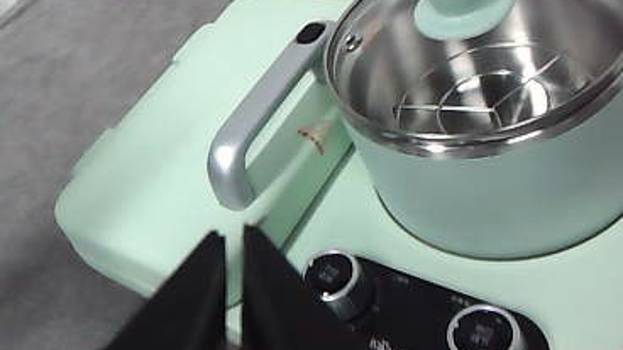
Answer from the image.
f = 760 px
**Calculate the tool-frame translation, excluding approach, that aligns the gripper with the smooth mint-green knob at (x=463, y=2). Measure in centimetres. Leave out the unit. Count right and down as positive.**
11.5, 3.2

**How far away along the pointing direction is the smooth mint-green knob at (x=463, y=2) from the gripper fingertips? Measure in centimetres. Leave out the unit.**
26.0

